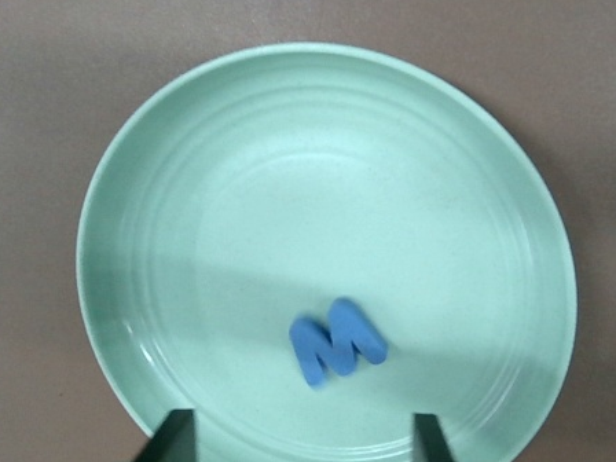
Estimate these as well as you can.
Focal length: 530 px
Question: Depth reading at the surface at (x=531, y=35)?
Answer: 7.4 inches

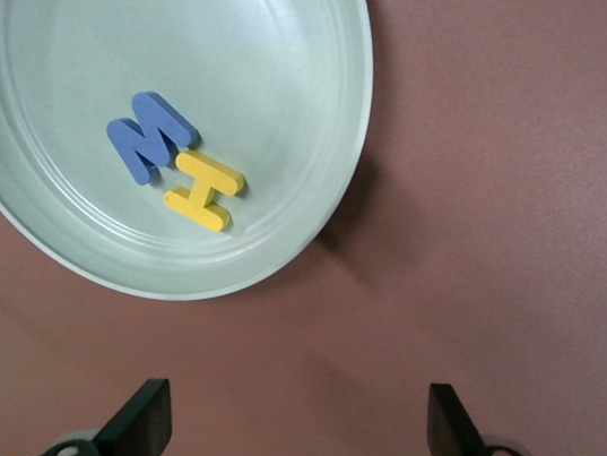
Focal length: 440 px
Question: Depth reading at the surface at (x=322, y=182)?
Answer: 7.3 inches

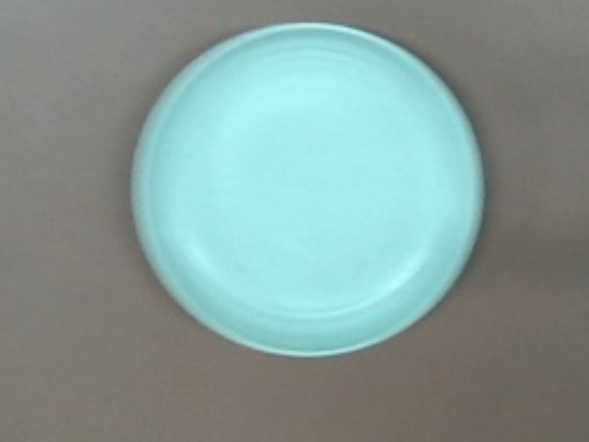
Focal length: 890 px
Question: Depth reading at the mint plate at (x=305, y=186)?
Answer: 21.2 inches

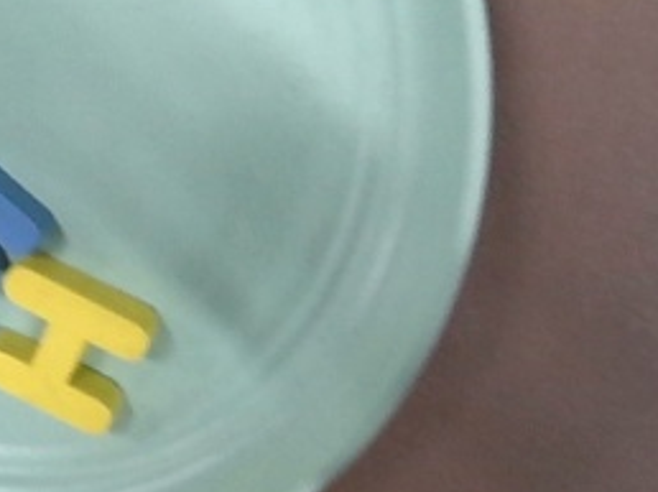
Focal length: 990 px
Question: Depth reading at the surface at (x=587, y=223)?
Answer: 7.4 inches

